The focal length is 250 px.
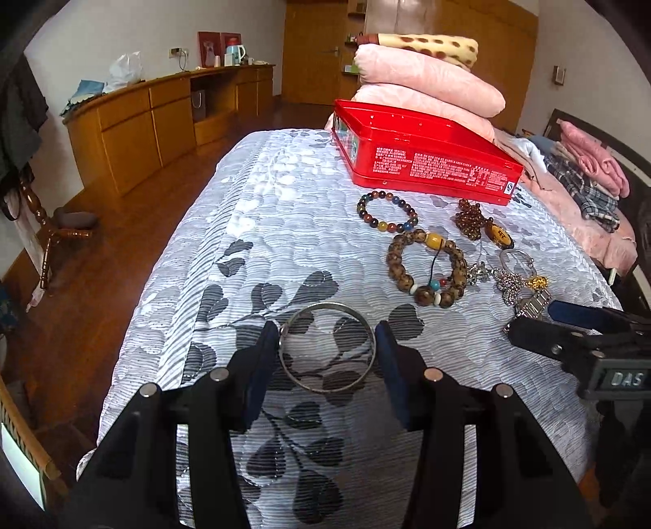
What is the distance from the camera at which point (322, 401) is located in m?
0.11

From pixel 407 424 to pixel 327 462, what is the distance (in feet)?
0.17

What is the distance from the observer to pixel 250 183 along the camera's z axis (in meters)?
0.25

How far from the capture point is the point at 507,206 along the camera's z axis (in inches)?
11.71

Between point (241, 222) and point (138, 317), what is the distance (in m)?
0.12

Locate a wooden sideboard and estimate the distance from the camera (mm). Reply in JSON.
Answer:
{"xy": [155, 122], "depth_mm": 1058}

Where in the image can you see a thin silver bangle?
(326, 304)

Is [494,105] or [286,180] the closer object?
[286,180]

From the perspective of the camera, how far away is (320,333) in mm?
137

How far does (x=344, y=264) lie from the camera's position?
7.01 inches

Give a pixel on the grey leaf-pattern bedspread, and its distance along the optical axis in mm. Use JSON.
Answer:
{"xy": [244, 252], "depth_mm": 176}

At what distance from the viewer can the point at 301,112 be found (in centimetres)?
270.4

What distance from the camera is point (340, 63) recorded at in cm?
280.8

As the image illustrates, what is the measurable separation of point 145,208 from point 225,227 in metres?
1.22

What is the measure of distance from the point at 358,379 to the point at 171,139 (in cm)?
178.7

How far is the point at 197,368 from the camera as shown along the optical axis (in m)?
0.11

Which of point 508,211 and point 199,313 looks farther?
point 508,211

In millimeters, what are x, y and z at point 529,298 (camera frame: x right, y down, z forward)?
(182, 28, 170)

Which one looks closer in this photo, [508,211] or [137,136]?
[508,211]

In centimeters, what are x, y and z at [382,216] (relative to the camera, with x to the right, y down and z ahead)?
(5.2, -4.8, 22.9)
